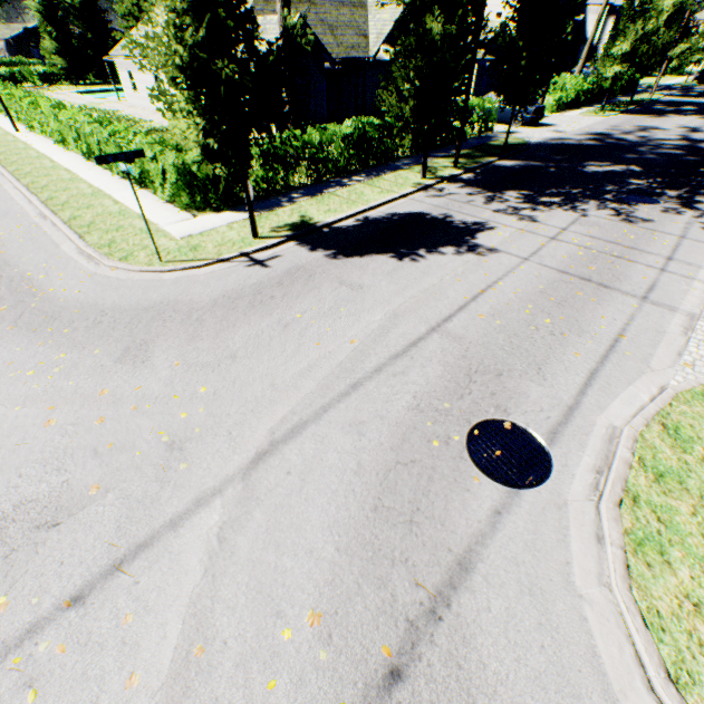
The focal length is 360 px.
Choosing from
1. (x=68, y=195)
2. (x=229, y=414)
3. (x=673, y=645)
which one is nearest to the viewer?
(x=673, y=645)

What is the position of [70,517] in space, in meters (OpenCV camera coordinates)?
(-3.38, 1.99, 4.31)

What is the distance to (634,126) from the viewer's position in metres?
23.5

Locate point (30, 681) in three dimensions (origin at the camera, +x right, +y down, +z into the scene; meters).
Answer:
(-2.87, 2.94, 3.21)

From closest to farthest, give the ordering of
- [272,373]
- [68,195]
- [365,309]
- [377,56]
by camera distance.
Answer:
1. [272,373]
2. [365,309]
3. [68,195]
4. [377,56]

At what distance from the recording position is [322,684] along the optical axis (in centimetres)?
317

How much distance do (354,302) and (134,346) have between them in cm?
438

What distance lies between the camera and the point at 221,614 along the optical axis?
3566 mm

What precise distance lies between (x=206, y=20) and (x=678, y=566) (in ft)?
34.9

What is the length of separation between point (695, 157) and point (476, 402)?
21435 millimetres

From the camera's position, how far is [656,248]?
32.1 feet

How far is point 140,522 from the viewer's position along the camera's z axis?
13.9 ft

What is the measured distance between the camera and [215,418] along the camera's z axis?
17.7ft

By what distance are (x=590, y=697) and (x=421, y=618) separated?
1500 millimetres

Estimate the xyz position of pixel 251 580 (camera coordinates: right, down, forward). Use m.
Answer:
(-1.06, 2.42, 3.79)

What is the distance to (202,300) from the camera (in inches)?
310

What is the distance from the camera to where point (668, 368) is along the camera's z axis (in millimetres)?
6191

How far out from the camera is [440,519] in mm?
4259

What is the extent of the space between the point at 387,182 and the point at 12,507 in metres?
14.1

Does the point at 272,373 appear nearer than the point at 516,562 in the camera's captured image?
No

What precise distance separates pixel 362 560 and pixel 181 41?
925cm

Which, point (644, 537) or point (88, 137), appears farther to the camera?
point (88, 137)

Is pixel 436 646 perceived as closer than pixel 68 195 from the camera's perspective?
Yes
